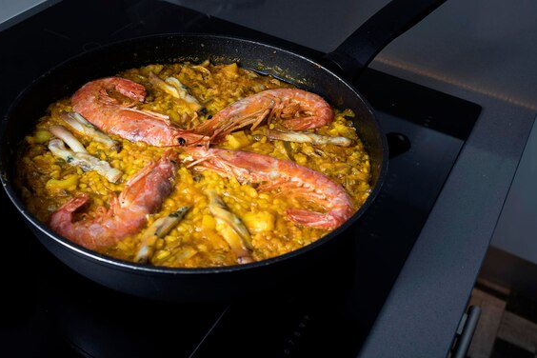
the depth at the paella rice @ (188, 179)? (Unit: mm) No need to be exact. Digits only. 628
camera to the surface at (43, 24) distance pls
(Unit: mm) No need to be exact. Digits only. 821
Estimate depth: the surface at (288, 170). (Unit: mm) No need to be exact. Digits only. 632
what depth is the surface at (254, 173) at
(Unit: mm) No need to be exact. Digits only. 633
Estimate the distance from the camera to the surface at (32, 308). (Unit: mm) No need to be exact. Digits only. 575
